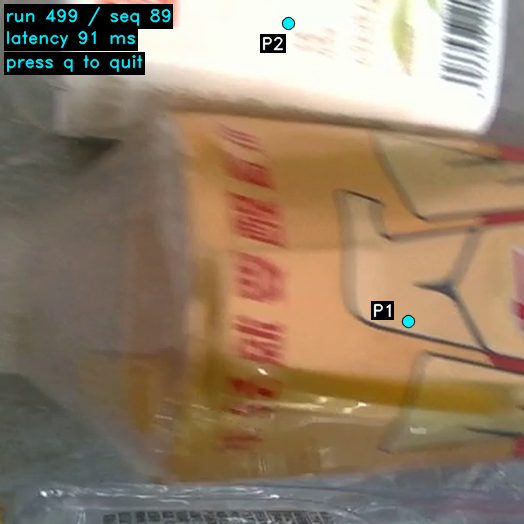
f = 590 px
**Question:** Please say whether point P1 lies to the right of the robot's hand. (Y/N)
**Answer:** Y

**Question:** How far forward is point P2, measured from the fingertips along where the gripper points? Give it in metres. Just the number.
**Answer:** 0.04

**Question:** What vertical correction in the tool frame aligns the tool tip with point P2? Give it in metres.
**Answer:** up by 0.07

